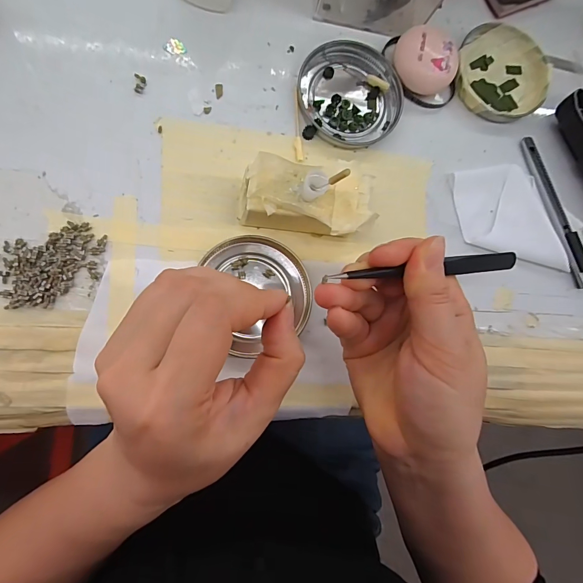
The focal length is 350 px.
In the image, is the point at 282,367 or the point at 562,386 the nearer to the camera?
the point at 282,367

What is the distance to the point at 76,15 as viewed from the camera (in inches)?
9.25

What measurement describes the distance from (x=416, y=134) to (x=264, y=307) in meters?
0.216

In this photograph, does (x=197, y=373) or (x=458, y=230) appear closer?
(x=197, y=373)

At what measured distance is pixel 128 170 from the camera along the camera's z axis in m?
0.230

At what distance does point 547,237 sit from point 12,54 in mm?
408

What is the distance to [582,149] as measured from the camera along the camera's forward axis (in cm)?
30.6

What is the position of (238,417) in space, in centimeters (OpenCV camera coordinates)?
(-2.4, 5.5, 14.8)

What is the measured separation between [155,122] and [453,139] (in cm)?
22.7

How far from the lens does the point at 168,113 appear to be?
23.9cm

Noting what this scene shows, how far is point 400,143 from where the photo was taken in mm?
277

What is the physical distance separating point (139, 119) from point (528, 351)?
327 mm

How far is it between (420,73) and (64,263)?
0.922 ft

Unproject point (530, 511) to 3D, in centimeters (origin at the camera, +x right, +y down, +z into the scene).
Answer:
(103.0, 96.5, 159.4)

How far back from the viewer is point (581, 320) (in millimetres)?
296

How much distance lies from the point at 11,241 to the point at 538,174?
1.276 feet

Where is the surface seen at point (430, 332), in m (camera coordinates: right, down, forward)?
(0.064, 0.019, 0.169)

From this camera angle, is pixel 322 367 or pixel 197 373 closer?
pixel 197 373

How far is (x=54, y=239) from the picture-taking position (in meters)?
0.209

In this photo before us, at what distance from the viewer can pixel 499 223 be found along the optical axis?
0.287 m

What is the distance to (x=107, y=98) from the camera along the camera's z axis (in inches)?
9.16

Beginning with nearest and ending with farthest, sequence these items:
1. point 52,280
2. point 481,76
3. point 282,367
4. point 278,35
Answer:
point 282,367 < point 52,280 < point 278,35 < point 481,76

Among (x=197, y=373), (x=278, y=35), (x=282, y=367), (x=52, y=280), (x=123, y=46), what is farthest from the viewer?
(x=278, y=35)
